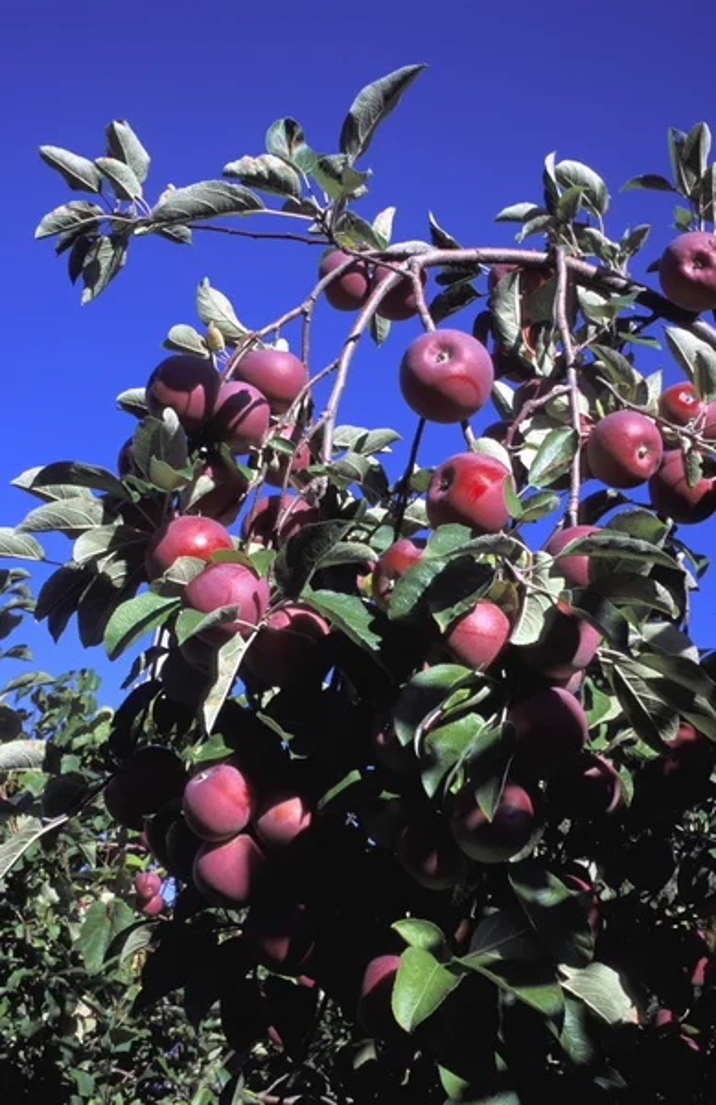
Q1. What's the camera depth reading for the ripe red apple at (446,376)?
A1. 1.26 m

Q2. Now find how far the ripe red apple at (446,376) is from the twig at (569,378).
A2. 0.09 m

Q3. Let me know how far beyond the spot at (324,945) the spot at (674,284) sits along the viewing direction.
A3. 0.19 m

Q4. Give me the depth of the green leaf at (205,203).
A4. 1.34 m

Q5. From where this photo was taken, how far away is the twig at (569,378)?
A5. 1.24 m

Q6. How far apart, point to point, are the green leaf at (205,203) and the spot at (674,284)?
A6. 0.40 m

